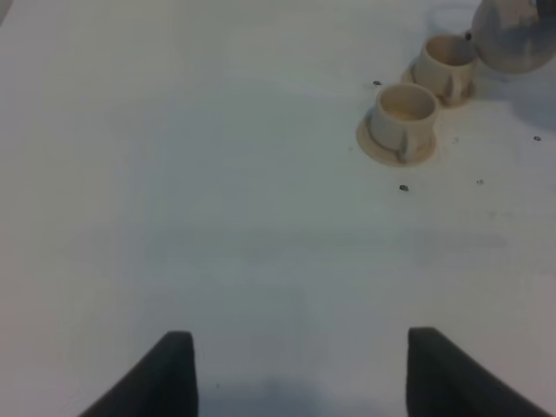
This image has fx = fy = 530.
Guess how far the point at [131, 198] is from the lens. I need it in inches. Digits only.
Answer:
12
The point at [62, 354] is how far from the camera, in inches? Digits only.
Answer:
10
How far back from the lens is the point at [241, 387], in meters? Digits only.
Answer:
0.26
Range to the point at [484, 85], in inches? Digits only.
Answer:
16
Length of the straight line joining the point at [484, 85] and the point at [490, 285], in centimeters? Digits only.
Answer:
17
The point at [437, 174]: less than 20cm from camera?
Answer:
no
